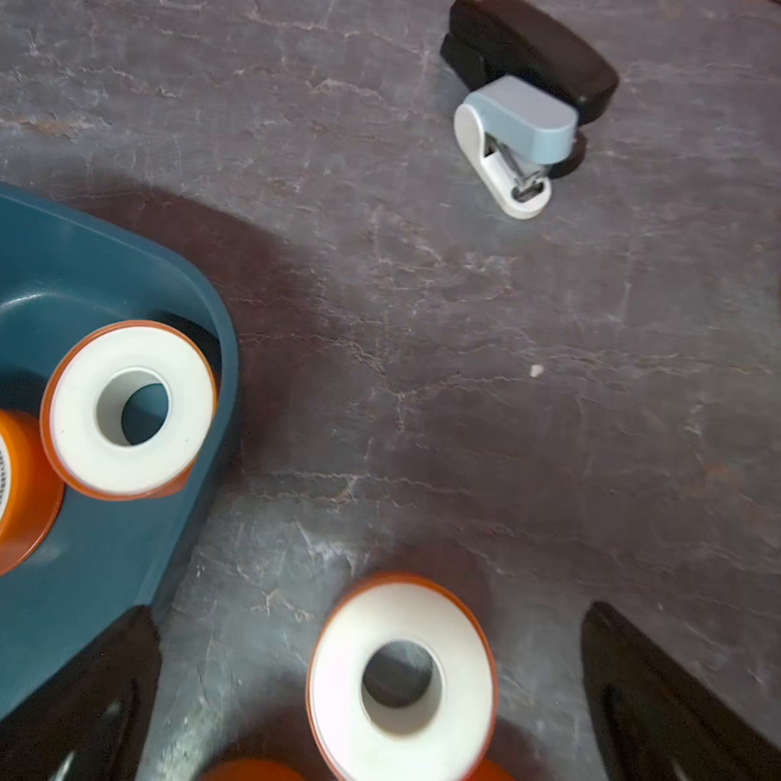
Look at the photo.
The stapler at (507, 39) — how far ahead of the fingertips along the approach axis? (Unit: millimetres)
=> 209 millimetres
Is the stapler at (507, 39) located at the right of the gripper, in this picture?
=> Yes
